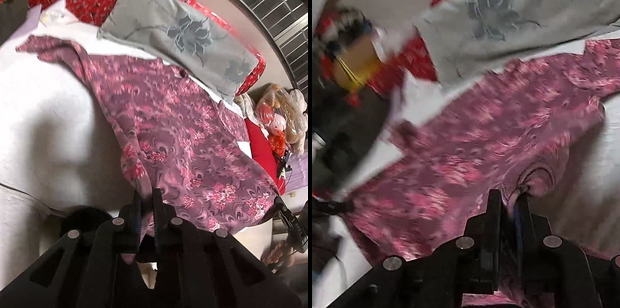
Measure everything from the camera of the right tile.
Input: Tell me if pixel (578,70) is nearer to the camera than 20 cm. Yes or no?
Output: no
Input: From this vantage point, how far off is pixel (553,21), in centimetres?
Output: 44.5 cm
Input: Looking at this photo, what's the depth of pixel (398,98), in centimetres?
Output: 103.3 cm
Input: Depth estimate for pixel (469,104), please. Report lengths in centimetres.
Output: 53.4 cm
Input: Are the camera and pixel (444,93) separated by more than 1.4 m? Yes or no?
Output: no
